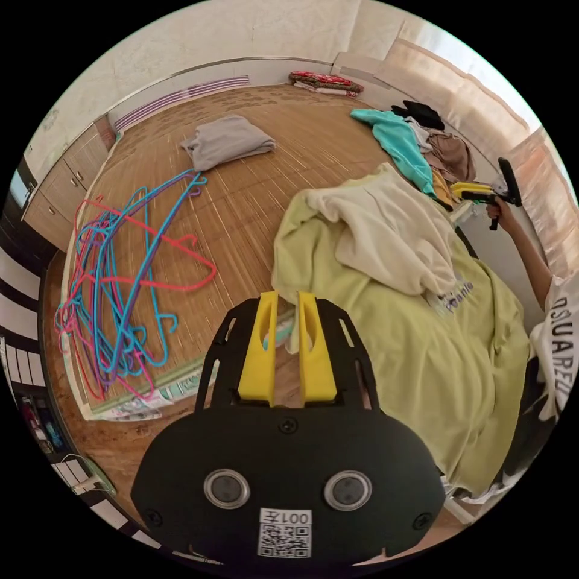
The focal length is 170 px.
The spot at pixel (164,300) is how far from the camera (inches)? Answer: 9.4 inches
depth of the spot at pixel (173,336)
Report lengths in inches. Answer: 8.8 inches
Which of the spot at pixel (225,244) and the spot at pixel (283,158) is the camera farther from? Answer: the spot at pixel (283,158)
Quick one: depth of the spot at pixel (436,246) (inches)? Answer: 10.6 inches
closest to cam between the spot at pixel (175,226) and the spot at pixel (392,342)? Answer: the spot at pixel (392,342)
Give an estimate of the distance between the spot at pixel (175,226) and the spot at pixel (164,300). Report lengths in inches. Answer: 6.1 inches
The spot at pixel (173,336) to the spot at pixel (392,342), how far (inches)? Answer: 12.9 inches
